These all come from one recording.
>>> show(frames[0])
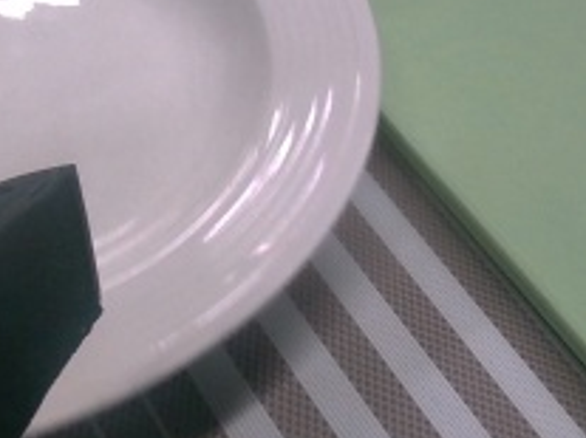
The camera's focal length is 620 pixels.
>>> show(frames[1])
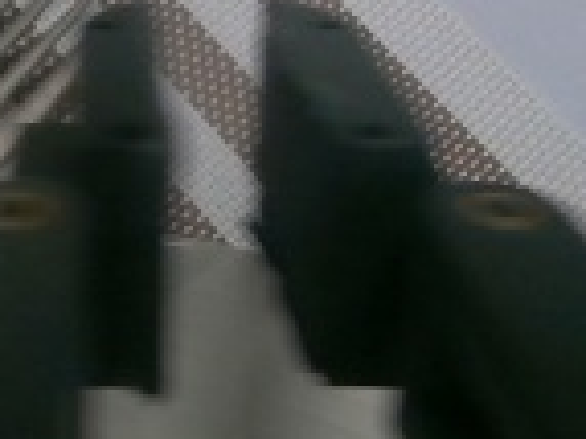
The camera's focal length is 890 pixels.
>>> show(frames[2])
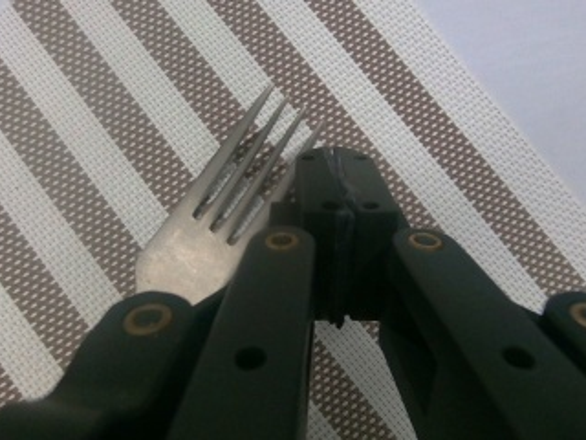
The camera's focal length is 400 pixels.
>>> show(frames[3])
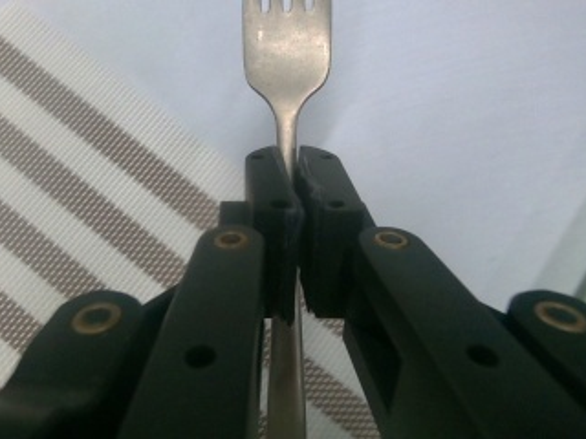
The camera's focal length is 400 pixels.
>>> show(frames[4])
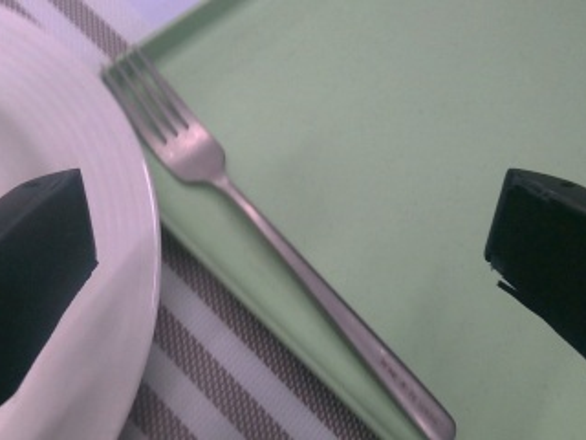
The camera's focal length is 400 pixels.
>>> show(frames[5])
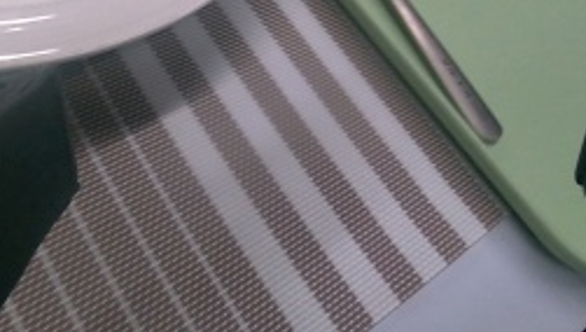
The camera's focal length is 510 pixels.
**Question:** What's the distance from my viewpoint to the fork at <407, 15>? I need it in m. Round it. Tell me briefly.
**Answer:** 0.21 metres from the camera.

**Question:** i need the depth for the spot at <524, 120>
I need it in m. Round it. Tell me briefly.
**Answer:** 0.21 metres from the camera.

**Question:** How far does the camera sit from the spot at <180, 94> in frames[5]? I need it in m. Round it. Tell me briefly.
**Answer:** Somewhere near 0.18 metres.

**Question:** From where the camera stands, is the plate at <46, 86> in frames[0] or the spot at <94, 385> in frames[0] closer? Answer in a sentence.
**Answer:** The spot at <94, 385> in frames[0] is in front.

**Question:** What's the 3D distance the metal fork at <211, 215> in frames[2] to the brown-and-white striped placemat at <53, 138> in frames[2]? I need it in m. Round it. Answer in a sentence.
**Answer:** They're about 0.05 metres apart.

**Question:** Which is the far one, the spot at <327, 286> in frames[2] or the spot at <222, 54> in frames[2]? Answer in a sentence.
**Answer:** That would be the spot at <222, 54> in frames[2].

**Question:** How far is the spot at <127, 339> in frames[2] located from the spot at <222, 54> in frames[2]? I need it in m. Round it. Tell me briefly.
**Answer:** Just about 0.08 metres.

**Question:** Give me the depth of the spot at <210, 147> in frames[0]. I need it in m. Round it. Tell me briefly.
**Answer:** Estimated at 0.19 metres.

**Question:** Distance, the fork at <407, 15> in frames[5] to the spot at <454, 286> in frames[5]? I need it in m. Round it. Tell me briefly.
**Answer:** Looks like 0.11 metres.

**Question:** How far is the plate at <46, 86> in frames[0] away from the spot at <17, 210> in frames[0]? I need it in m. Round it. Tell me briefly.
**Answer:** About 0.14 metres.

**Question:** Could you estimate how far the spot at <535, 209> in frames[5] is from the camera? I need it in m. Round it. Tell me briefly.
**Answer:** Roughly 0.18 metres from the viewpoint.

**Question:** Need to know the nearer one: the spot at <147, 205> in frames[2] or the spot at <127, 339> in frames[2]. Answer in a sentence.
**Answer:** That would be the spot at <127, 339> in frames[2].

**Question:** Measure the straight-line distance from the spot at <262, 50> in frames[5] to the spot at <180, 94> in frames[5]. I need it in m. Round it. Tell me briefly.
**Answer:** Roughly 0.04 metres.

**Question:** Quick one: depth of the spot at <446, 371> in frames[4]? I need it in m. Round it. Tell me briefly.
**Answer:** Close to 0.16 metres.

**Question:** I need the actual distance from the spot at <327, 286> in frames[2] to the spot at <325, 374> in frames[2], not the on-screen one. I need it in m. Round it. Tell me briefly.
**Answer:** Estimated: 0.03 metres.

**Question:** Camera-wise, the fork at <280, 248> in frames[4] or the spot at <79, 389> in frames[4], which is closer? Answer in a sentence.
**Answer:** The spot at <79, 389> in frames[4] is nearer.

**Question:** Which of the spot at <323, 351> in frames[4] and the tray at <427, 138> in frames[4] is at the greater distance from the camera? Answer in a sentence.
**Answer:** The tray at <427, 138> in frames[4] is the more distant one.

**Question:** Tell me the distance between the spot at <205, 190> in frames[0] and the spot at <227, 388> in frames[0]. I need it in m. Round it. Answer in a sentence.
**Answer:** It's about 0.05 metres.

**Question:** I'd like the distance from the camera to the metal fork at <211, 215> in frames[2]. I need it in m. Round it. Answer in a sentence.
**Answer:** The depth is 0.11 metres.

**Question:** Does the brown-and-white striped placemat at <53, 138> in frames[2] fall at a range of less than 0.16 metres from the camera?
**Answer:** Yes.

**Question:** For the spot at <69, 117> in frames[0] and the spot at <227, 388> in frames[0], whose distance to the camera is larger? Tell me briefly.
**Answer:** The spot at <69, 117> in frames[0], by depth.

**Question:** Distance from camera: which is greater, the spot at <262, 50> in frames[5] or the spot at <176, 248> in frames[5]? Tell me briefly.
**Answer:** The spot at <262, 50> in frames[5], by depth.

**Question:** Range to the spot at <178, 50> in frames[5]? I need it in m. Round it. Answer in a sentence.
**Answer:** The spot at <178, 50> in frames[5] sits about 0.19 metres away.

